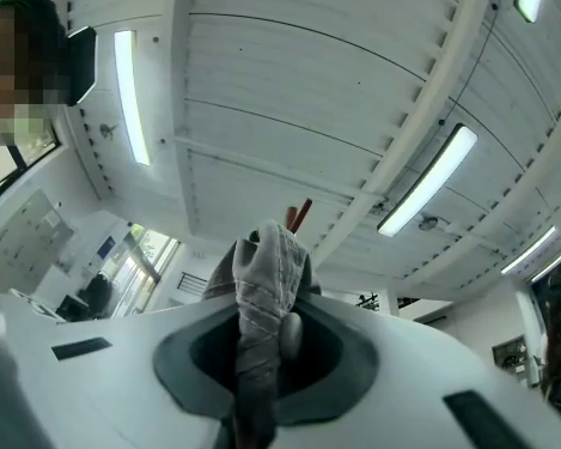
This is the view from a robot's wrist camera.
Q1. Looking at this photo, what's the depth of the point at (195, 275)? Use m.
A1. about 5.31 metres

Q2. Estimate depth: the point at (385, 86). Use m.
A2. about 1.09 metres

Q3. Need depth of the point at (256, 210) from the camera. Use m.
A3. about 2.44 metres

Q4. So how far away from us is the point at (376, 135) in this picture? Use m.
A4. about 1.43 metres

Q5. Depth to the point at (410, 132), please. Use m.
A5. about 1.21 metres

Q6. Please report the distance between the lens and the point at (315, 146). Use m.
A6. about 1.61 metres

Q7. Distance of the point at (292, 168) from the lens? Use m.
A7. about 1.84 metres

